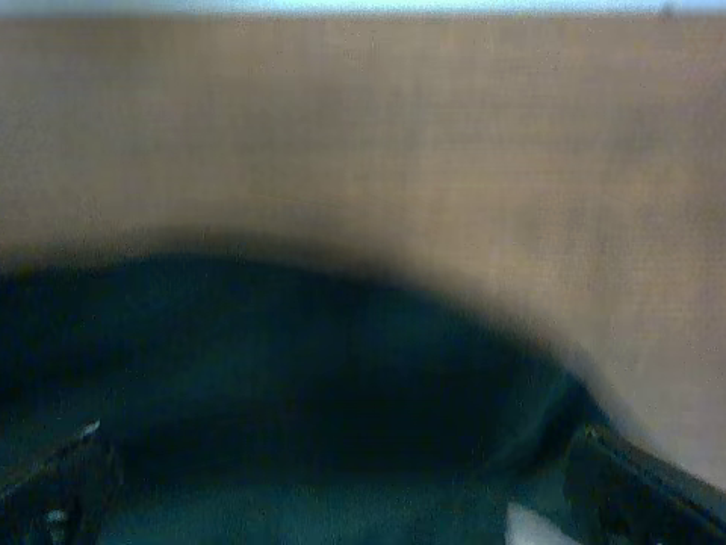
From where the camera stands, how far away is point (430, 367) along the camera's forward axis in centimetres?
18.9

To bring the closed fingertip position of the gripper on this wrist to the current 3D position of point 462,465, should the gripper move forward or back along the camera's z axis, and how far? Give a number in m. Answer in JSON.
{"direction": "forward", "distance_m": 0.088}

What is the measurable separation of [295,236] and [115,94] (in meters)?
0.112

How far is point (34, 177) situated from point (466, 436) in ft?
0.711

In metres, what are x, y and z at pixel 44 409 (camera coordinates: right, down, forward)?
(-0.127, 0.055, 0.189)

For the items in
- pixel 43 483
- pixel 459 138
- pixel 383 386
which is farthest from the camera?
pixel 459 138

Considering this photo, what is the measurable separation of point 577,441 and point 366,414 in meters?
0.102

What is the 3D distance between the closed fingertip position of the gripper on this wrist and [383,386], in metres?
0.095

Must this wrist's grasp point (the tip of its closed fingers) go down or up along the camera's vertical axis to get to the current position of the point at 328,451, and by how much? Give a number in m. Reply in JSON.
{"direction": "down", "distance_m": 0.033}

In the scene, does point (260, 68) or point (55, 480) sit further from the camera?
point (260, 68)

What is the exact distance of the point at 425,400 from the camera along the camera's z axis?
0.187 meters

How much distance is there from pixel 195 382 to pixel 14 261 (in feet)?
0.330

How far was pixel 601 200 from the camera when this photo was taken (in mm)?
203

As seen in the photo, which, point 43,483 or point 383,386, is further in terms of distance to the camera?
point 383,386

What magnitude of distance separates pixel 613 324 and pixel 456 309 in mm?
60

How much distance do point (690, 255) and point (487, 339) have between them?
0.285 ft

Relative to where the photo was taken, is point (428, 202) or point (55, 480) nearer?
point (55, 480)

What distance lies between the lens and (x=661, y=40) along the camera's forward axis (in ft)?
0.712

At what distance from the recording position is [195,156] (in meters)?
0.213

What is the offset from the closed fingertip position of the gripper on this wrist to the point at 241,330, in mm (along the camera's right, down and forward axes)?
(-44, -11, 100)

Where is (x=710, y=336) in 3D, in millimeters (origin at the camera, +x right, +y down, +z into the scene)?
(131, 24, 191)

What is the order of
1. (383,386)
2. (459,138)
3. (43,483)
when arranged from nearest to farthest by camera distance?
(43,483) < (383,386) < (459,138)

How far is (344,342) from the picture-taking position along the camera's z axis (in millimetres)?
192

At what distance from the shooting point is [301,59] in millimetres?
221

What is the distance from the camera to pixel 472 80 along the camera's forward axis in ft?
0.709

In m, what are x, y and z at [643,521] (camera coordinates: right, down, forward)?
(0.042, 0.037, 0.075)

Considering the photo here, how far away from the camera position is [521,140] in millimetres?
210
